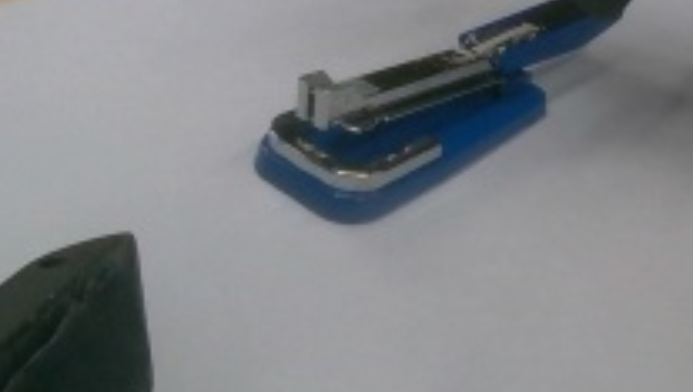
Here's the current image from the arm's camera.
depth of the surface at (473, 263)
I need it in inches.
9.4 in.

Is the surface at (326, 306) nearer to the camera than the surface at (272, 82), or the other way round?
The surface at (326, 306).

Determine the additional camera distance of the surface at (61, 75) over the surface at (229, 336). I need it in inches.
4.7 in.

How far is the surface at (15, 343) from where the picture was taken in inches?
2.7 in.

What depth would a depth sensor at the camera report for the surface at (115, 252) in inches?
3.4 in.

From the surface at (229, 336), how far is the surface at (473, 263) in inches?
3.3 in.

